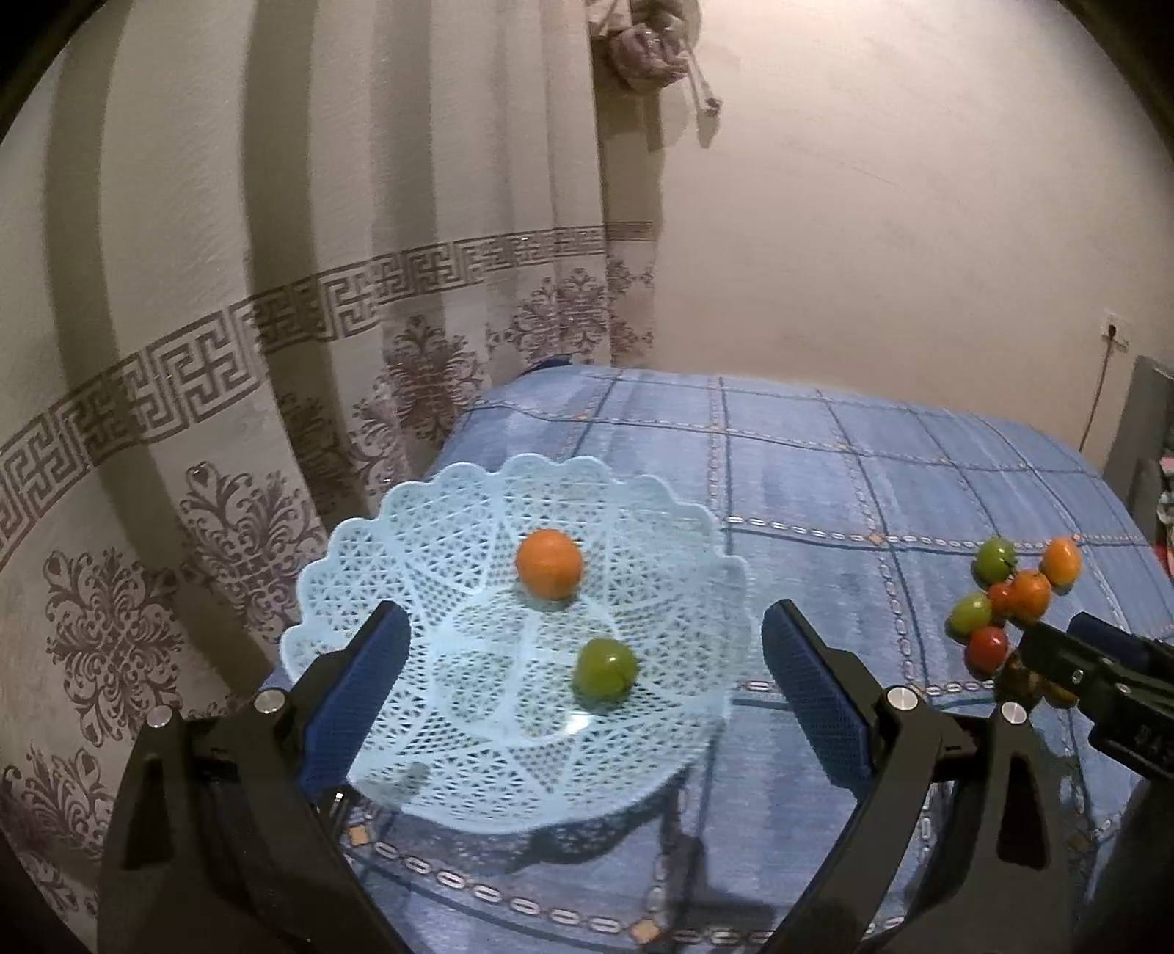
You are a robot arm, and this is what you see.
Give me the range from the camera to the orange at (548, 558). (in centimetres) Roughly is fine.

23 centimetres

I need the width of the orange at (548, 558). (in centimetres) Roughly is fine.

4 centimetres

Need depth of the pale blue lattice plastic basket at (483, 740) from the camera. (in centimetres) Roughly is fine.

18 centimetres

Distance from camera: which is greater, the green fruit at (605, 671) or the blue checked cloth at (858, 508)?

The blue checked cloth

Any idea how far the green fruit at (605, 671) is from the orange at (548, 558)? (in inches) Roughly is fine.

3 inches

